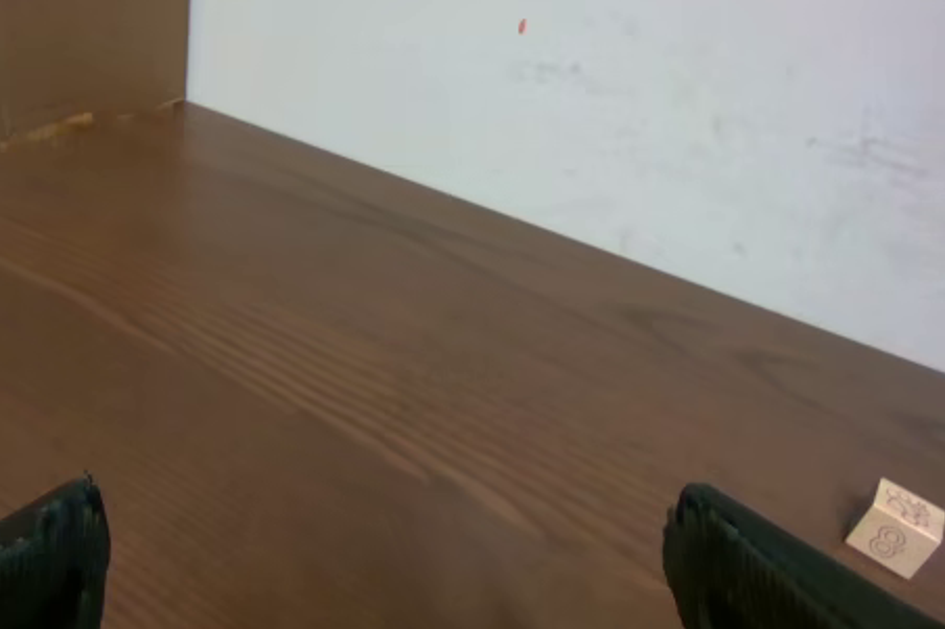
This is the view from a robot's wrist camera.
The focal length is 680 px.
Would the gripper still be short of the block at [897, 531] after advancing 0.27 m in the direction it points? no
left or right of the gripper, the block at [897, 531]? right
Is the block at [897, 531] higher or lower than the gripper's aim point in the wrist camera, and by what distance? 0.185 m down
